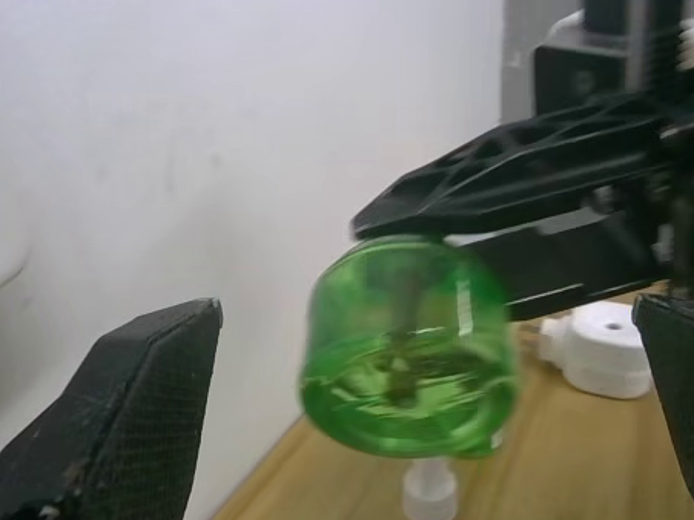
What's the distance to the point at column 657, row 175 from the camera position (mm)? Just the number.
131

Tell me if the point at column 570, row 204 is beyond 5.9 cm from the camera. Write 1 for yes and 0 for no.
1

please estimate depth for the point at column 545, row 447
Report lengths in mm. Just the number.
337

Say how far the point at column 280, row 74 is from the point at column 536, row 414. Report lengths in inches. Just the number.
9.7

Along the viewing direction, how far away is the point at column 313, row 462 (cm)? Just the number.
34.0

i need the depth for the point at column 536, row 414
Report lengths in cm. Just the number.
36.3

